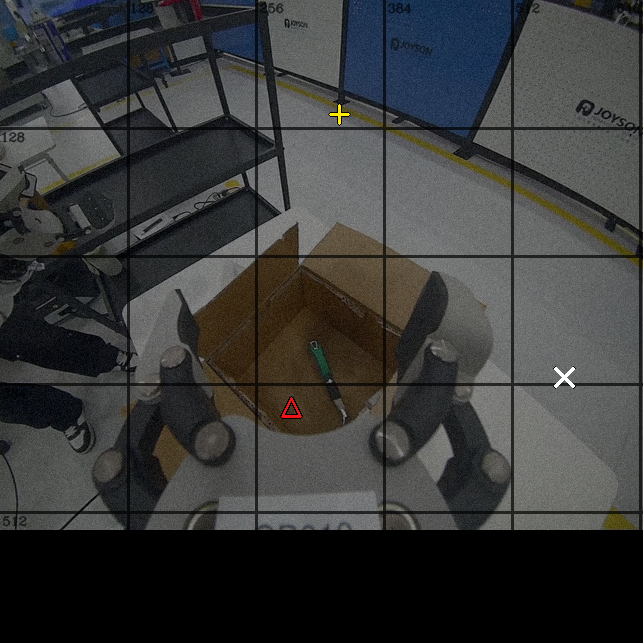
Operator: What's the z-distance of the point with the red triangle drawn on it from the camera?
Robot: 475 mm or so.
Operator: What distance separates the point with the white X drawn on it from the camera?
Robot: About 1014 mm.
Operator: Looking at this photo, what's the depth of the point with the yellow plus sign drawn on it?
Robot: It's about 2450 mm away.
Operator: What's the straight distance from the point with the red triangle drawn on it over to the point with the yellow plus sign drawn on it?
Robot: Just about 2750 mm.
